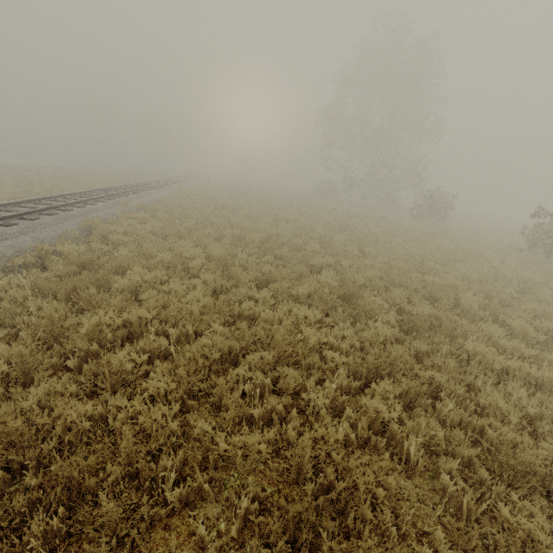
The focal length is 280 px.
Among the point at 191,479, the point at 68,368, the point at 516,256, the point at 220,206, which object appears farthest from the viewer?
the point at 220,206

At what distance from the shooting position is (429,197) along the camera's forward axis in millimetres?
24436

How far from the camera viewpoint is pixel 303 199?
1215 inches

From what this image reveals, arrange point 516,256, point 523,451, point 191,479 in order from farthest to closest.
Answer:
1. point 516,256
2. point 523,451
3. point 191,479

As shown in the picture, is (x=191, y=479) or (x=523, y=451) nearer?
(x=191, y=479)

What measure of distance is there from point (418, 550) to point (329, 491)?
92 cm

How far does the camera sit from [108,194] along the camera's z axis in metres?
16.2

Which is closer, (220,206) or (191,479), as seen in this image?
(191,479)

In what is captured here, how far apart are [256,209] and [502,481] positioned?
18.3 meters

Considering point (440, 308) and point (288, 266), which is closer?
point (440, 308)

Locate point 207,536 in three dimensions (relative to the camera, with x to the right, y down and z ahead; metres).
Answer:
(-0.62, 2.33, 2.48)

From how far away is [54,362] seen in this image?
14.1 ft

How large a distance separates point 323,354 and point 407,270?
257 inches

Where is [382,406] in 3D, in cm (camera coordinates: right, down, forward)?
(142, 174, 371)

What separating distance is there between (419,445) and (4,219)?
12852 mm

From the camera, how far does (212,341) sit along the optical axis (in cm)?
492

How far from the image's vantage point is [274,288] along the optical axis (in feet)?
23.9

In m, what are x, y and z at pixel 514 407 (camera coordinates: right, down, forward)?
(3.54, 1.95, 4.13)

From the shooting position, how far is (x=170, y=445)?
10.4ft

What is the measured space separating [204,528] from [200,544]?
178 millimetres

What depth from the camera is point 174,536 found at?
2.39m

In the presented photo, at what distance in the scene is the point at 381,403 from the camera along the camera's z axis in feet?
12.7
